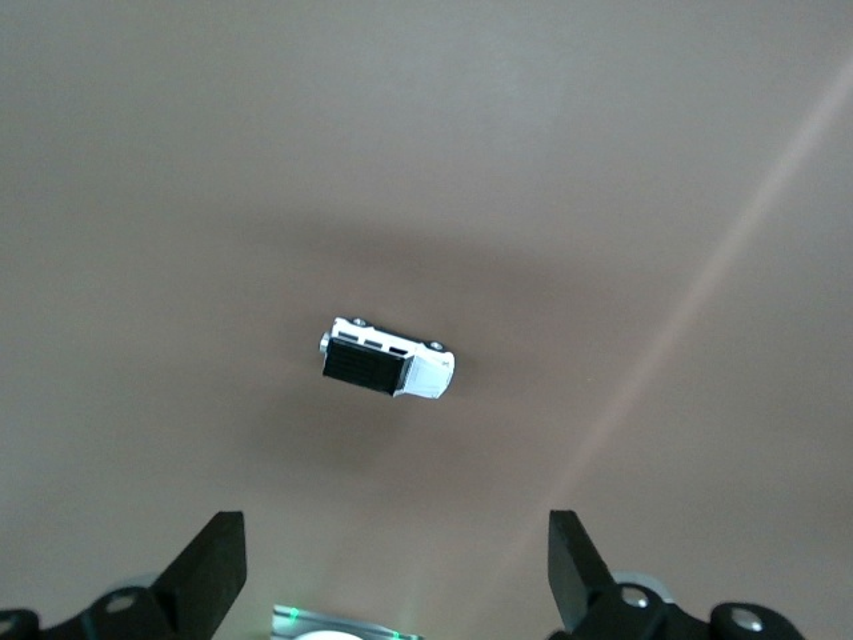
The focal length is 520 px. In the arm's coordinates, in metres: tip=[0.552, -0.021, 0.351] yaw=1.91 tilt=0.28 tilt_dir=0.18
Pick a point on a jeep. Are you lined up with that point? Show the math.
Jeep: at (389, 363)
Going straight down, the gripper lands at: (435, 259)
Offset right in the picture ≈ -0.043 m
Offset up in the picture ≈ -0.088 m
Picture right, in the arm's axes = (cos(yaw), sin(yaw)) = (cos(1.91), sin(1.91)) = (-0.333, 0.943)
Picture up, in the arm's axes = (-sin(yaw), cos(yaw)) = (-0.943, -0.333)
Move = offset right × picture right + offset up × picture up = -0.043 × (-0.333, 0.943) + (-0.088) × (-0.943, -0.333) = (0.097, -0.011) m
Target = tip + move = (0.552, -0.021) + (0.097, -0.011) = (0.649, -0.032) m
Length of the move = √(0.097² + (-0.011)²) = 0.098 m
Lined up (within 0.02 m)? 0.098 ≥ 0.02, so no
